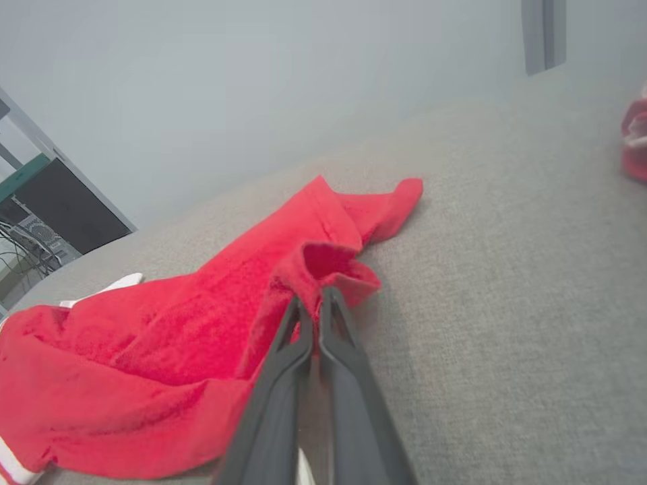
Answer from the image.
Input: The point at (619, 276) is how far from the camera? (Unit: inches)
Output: 5.7 in.
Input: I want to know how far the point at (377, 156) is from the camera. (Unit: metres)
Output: 0.325 m.
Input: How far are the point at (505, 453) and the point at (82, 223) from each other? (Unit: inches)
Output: 66.7 in.
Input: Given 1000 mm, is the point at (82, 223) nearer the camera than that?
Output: No.
